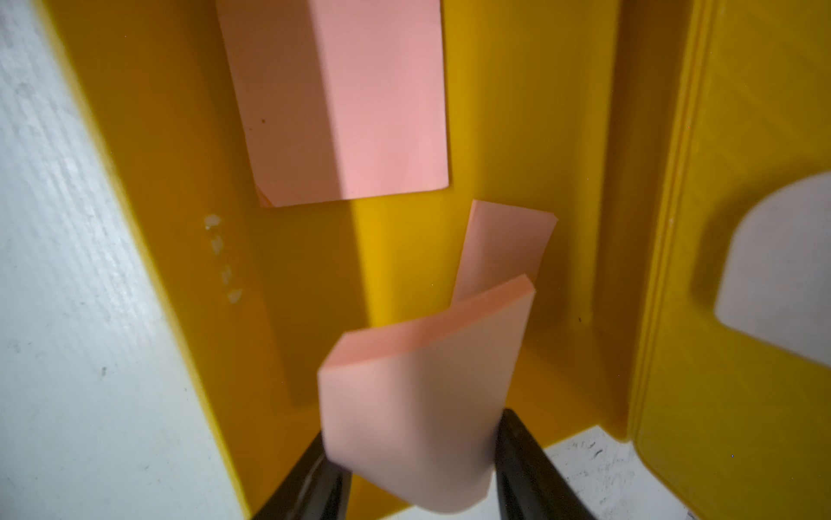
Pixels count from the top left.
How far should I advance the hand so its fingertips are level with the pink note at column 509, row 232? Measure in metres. ~0.089 m
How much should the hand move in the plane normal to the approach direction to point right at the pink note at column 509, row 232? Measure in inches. right 2.0 in, then up 1.1 in
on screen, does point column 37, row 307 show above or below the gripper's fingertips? above
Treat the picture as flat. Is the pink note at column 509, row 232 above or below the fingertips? above
